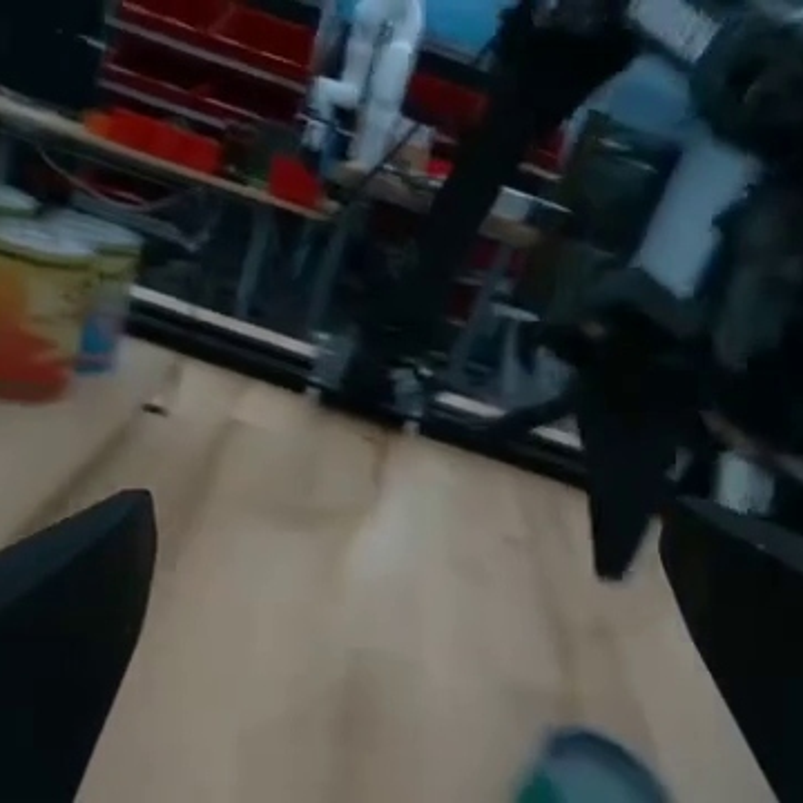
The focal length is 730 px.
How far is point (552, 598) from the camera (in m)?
0.546
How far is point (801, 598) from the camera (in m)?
0.079
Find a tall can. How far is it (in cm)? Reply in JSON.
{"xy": [114, 237], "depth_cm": 51.5}
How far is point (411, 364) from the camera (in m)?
0.781
